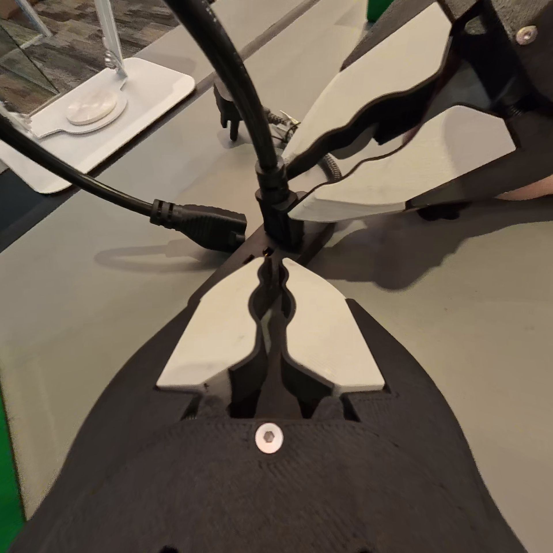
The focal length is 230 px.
camera to the point at (x=12, y=386) distance pls
A) 10.4 cm
B) 16.3 cm
C) 4.2 cm
D) 6.6 cm
B
Say how far the point at (x=316, y=111) is from the point at (x=85, y=122).
A) 53.3 cm
B) 156.9 cm
C) 91.4 cm
D) 31.0 cm
D
Judging by depth only, is the point at (x=263, y=367) nearer to the viewer than the point at (x=90, y=278)?
A) No
B) Yes
B
What's the camera depth reading for the point at (x=85, y=122)?
A) 59.5 cm
B) 40.3 cm
C) 27.3 cm
D) 87.7 cm
C
Camera-to-point at (x=316, y=111) range?
A) 11.0 cm
B) 6.8 cm
A
Tell me the distance between the point at (x=12, y=386) and the point at (x=72, y=359).
A) 2.3 cm
B) 8.3 cm
C) 1.2 cm
D) 4.3 cm
D
Say how far the point at (x=263, y=367) is from the point at (x=90, y=278).
A) 18.9 cm
B) 35.5 cm
C) 66.7 cm
A
